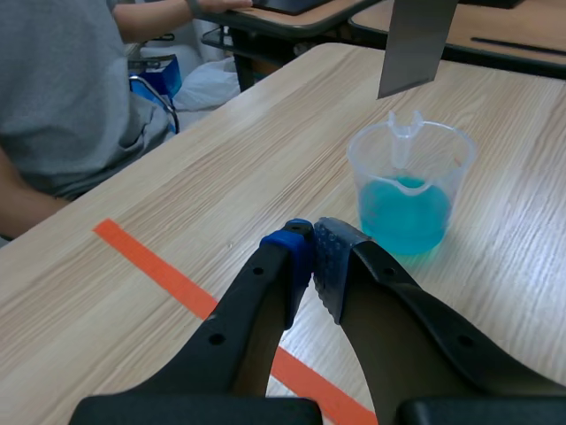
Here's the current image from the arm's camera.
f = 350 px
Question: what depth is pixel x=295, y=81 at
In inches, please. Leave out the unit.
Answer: 22.0

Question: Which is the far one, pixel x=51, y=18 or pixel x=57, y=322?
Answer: pixel x=51, y=18

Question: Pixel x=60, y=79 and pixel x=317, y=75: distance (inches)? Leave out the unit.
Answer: 16.7

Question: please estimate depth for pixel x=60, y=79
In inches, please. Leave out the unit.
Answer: 22.3

